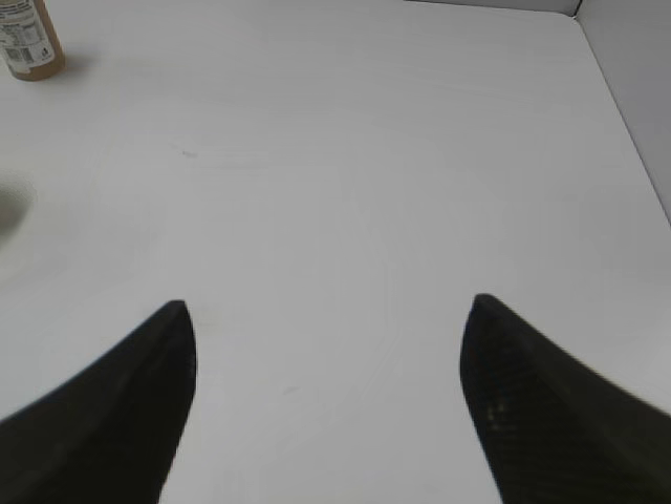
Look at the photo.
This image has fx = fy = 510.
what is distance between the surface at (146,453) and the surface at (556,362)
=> Around 74 mm.
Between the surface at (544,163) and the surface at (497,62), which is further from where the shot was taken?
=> Looks like the surface at (497,62).
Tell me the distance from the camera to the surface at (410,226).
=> It's 405 mm away.
